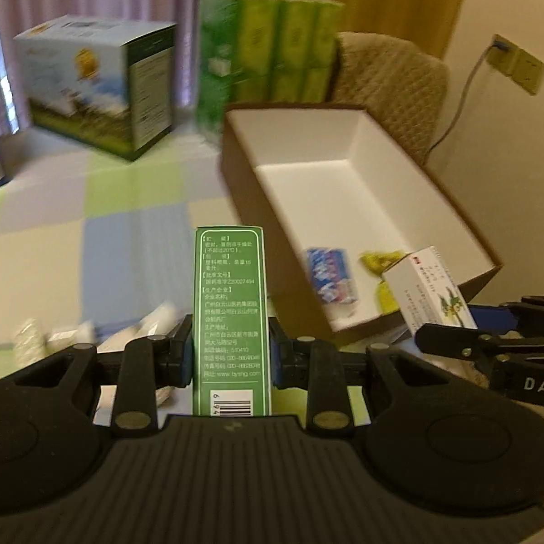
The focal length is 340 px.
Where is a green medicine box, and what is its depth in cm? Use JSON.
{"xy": [230, 317], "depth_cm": 12.9}
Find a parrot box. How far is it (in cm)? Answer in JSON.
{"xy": [428, 290], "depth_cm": 18.3}
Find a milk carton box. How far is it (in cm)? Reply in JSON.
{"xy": [96, 90], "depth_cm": 44.2}
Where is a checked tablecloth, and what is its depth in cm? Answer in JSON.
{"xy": [37, 235], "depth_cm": 41.1}
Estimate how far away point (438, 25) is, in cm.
64.1
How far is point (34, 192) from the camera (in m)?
0.461
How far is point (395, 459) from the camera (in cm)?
4.6
